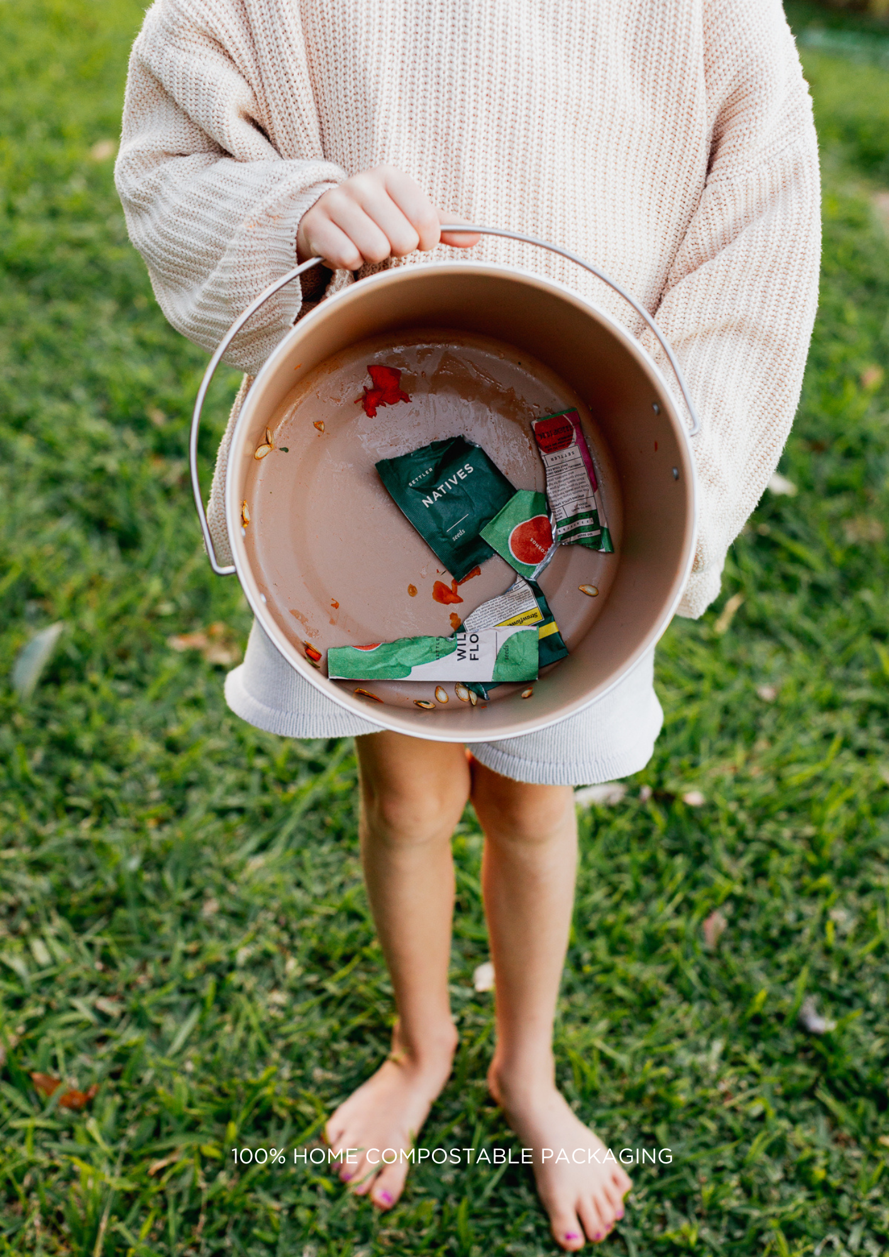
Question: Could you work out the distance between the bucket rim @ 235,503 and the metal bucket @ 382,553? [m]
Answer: 0.114 meters

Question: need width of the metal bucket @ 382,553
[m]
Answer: 0.264 meters

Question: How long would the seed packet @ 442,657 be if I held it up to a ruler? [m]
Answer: 0.114 meters

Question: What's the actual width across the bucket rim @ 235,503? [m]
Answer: 0.230 meters

